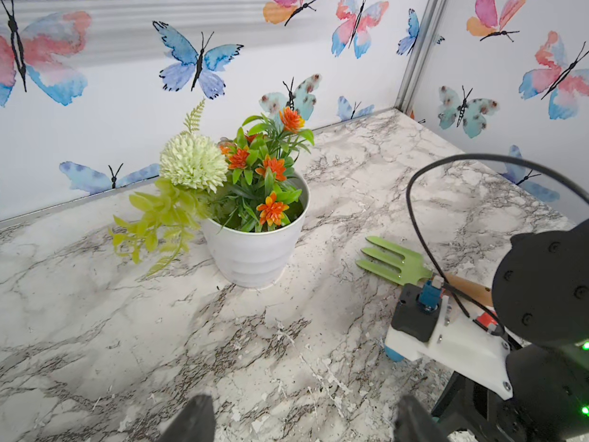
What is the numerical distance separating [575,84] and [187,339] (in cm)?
77.0

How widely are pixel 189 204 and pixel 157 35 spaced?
27.7cm

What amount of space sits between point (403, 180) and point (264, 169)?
37.3 cm

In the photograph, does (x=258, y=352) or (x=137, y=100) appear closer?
(x=258, y=352)

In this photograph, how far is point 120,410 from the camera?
0.301 meters

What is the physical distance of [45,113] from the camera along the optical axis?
1.357 feet

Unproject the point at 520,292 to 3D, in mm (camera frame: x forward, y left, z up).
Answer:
(162, -117, -34)

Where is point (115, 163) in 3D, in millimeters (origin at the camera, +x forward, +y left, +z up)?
(502, 278, 83)

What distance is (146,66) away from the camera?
0.454 meters

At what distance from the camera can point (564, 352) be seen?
13.9cm

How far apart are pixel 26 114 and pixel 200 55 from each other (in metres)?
0.237

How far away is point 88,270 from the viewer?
395mm

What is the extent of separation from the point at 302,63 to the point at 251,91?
4.65 inches

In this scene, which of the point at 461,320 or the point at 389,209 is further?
the point at 389,209

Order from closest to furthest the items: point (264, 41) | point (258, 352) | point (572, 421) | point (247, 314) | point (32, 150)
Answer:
point (572, 421) → point (258, 352) → point (247, 314) → point (32, 150) → point (264, 41)

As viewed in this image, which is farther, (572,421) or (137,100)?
(137,100)

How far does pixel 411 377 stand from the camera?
356 millimetres

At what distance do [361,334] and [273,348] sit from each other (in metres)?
0.107

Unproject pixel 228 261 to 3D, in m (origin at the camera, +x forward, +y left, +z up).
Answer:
(0.364, 0.075, -0.044)

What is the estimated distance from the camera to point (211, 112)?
0.554 m

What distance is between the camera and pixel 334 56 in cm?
65.0

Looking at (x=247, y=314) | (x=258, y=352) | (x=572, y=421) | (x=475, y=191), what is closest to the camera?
(x=572, y=421)

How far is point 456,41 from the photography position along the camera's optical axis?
72.3 cm
